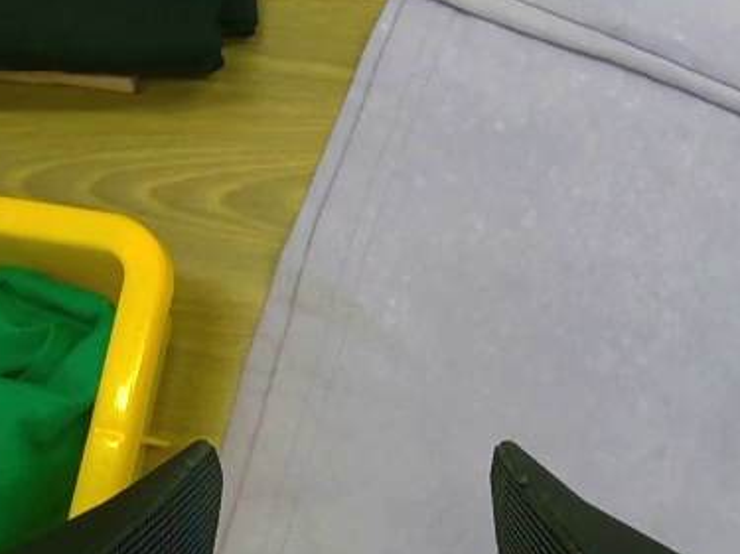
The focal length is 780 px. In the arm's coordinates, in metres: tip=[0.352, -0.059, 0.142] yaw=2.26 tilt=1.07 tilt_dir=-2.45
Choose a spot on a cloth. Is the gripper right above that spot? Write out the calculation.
Cloth: pixel (652, 217)
Spot straight below the gripper: (366, 487)
Gap right in the picture ≈ 0.105 m
Gap up in the picture ≈ 0.098 m
Picture right, in the arm's axes = (cos(yaw), sin(yaw)) = (cos(2.26), sin(2.26)) = (-0.636, 0.772)
Picture up, in the arm's axes = (-sin(yaw), cos(yaw)) = (-0.772, -0.636)
Move = gap right * picture right + gap up * picture up = 0.105 * (-0.636, 0.772) + 0.098 * (-0.772, -0.636) = (-0.142, 0.019) m
New position = tip + move = (0.352, -0.059) + (-0.142, 0.019) = (0.210, -0.040) m
Length of the move = sqrt((-0.142)^2 + 0.019^2) = 0.143 m
Lined up (within 0.02 m)? 0.143 >= 0.02, so no
